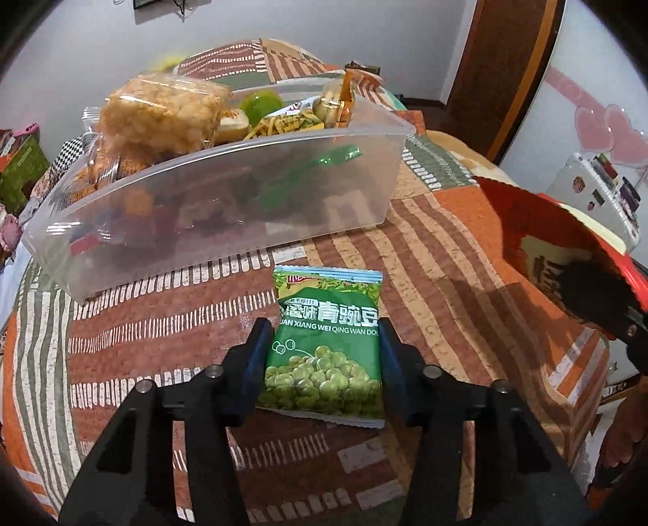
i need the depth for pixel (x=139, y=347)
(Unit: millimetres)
109 mm

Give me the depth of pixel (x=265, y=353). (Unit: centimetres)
9.8 cm

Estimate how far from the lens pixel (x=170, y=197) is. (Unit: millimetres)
102 mm

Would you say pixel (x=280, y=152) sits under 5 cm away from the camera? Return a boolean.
False

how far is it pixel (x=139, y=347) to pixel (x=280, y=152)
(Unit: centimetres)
13.4 cm

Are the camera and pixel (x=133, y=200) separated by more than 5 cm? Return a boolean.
True

